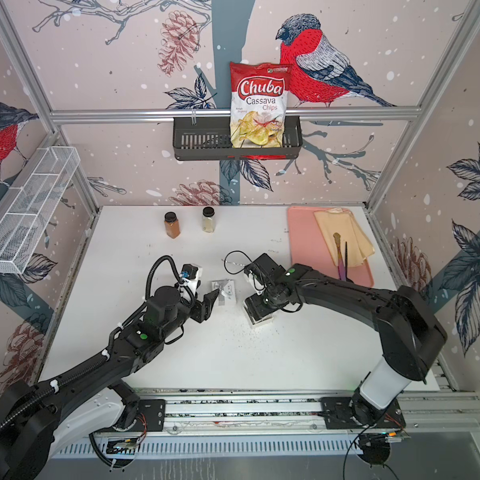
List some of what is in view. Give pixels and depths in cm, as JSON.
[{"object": "white wire mesh shelf", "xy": [12, 244], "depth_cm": 71.6}, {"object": "orange spice jar", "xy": [172, 225], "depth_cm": 107.2}, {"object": "beige folded cloth", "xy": [334, 220], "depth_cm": 116.3}, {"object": "pale spice jar", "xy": [208, 219], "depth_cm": 108.3}, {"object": "Chuba cassava chips bag", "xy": [259, 93], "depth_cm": 84.3}, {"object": "aluminium base rail", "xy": [467, 413], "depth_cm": 75.9}]
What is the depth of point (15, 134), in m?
0.822
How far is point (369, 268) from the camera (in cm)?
102.5
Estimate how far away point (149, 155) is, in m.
1.081
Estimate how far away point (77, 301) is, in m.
0.983
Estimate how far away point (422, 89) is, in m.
0.899
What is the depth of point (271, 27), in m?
0.800
